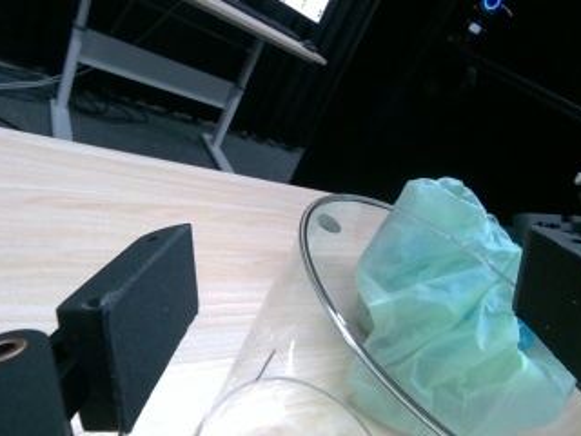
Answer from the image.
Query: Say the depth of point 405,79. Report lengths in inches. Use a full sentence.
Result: From the lens, point 405,79 is about 60.0 in away.
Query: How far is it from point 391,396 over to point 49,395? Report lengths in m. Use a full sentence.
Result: Taking depth into account, point 391,396 and point 49,395 are 0.072 m apart.
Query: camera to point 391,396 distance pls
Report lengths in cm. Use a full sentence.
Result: The camera sees point 391,396 at a depth of 9.4 cm.
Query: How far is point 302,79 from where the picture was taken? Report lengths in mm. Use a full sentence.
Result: From the lens, point 302,79 is about 2612 mm away.
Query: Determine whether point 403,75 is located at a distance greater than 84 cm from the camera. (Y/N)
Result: Y.
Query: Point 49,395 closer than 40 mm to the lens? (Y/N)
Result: N.
